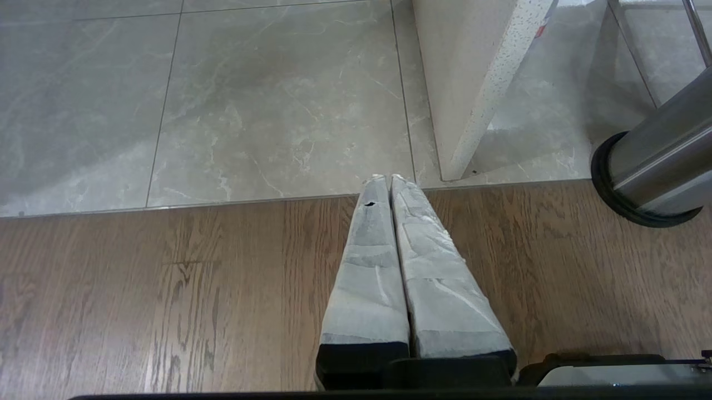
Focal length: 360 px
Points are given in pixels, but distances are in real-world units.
distance pixel (510, 69) and pixel (194, 203)
No need to be exact.
=> 67 cm.
Tell me how far into the scene pixel (65, 128) sits, measured from the camera. No need to be exact.
=> 89 cm.
Pixel (510, 69) or pixel (510, 177), which one's closer?
=> Pixel (510, 69).
What's the z-distance of pixel (194, 203) from the camera? No need to be exact.
=> 80 cm.
depth check: pixel (527, 233) vs pixel (465, 61), which is farther
=> Pixel (527, 233).
170 cm: is pixel (329, 275) farther than that from the camera? True or false?
=> False.
Work out how far pixel (510, 177) is from pixel (329, 275). No need to be exact.
=> 46 cm.
